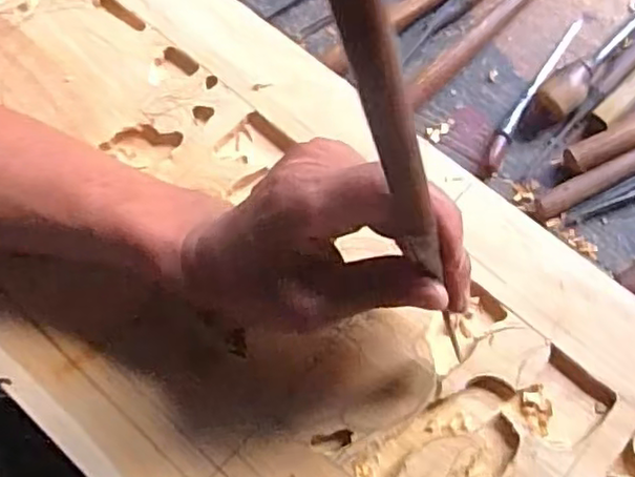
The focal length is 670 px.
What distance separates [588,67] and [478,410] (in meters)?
0.26

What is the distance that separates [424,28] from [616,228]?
20.4 cm

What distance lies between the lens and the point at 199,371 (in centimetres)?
37.4

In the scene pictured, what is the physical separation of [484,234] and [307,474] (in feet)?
0.52

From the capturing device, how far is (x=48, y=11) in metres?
0.47

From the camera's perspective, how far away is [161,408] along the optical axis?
37.4cm

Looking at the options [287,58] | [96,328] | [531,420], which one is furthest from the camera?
[287,58]

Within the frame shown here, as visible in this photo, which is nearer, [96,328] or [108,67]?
[96,328]

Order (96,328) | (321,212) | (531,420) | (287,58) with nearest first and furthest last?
(321,212) < (531,420) < (96,328) < (287,58)

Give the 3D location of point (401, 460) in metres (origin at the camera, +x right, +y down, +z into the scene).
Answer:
(0.044, 0.114, 0.347)

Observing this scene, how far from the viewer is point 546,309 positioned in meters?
0.35

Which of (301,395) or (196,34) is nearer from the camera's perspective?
(301,395)

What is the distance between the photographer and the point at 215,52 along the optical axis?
447 mm

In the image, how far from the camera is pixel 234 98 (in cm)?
43.2

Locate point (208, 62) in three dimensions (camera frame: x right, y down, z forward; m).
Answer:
(-0.068, -0.113, 0.445)

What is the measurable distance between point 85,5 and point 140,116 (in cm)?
9.8

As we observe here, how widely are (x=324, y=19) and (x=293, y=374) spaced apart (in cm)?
28.1

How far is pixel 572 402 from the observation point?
34.5 cm

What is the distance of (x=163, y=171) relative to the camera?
1.379 feet

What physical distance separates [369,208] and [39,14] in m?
0.32

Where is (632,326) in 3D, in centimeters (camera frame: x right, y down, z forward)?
(17.1, 4.8, 34.7)

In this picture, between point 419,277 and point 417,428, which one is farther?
point 417,428

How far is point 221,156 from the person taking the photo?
422 millimetres
